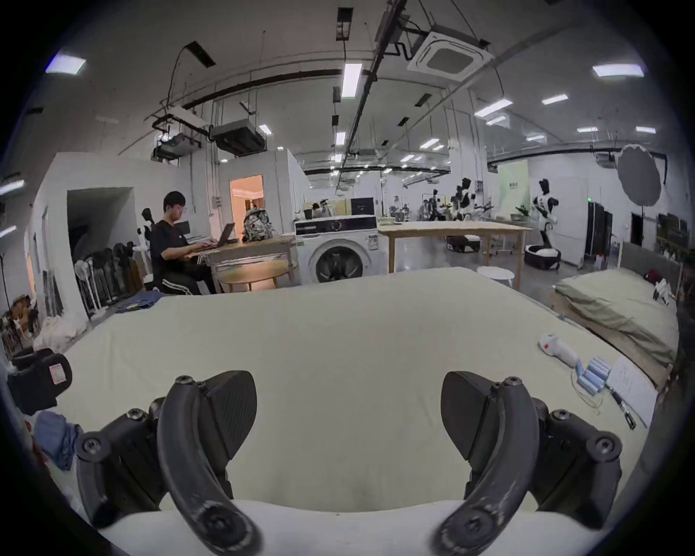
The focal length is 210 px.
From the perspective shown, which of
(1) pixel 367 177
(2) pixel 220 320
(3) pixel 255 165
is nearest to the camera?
(2) pixel 220 320

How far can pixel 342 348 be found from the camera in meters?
0.497

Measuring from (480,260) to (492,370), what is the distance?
3902mm

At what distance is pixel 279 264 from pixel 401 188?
7333 millimetres

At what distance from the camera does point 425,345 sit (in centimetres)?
47.4

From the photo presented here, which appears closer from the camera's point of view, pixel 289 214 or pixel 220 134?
pixel 220 134

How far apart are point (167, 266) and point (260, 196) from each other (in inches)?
220.32

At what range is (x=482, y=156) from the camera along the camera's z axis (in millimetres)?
4962

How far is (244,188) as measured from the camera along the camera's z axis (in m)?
5.942

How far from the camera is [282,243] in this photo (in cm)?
151.1

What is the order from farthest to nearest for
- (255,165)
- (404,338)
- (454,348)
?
(255,165), (404,338), (454,348)

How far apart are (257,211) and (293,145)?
314.43 inches

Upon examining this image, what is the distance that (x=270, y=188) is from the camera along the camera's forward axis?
18.623 ft

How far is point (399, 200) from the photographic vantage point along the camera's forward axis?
781.7 cm

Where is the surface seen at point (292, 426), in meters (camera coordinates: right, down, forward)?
(-0.094, 0.255, 0.286)

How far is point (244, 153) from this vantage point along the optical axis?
5082 millimetres

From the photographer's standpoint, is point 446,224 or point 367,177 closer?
point 446,224

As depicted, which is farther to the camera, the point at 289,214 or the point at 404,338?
the point at 289,214

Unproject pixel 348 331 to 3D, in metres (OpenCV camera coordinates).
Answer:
(0.004, 0.152, 0.569)

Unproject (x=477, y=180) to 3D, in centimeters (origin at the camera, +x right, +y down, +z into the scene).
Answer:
(411.9, -309.3, 521.8)

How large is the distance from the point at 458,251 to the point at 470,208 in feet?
3.058

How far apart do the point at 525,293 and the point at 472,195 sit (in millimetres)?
2444

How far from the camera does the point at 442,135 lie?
6.107m
